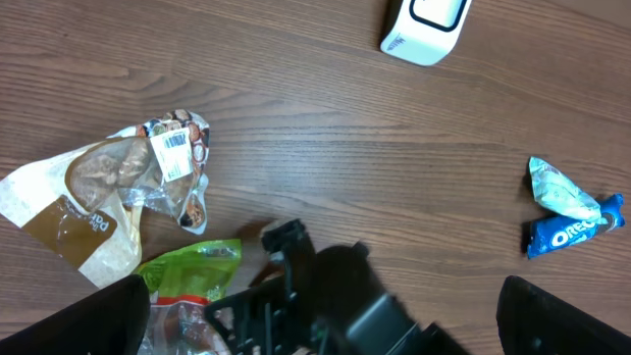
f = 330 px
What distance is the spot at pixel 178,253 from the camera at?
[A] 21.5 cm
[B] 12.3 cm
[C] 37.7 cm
[C]
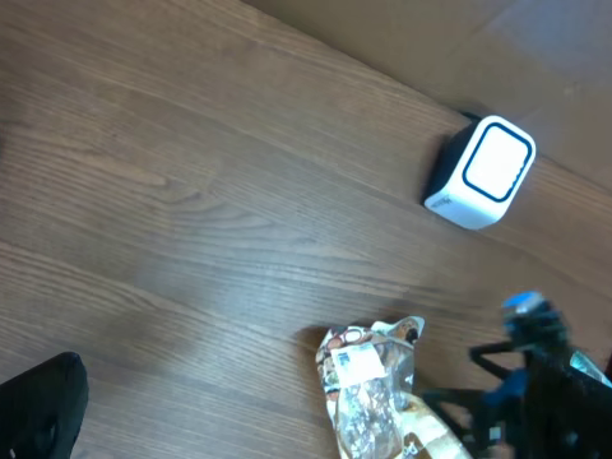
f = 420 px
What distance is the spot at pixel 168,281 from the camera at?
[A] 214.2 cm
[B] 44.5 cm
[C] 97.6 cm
[B]
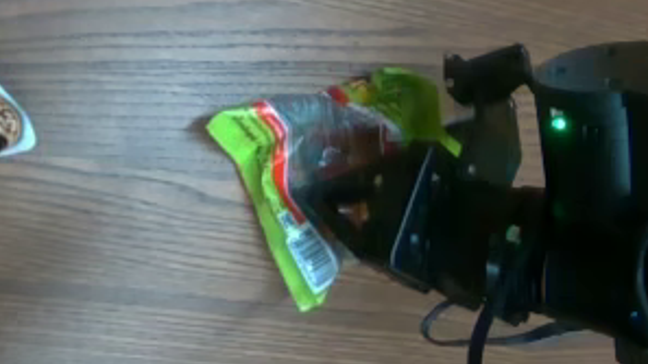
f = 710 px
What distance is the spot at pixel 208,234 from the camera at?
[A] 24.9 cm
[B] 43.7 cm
[B]
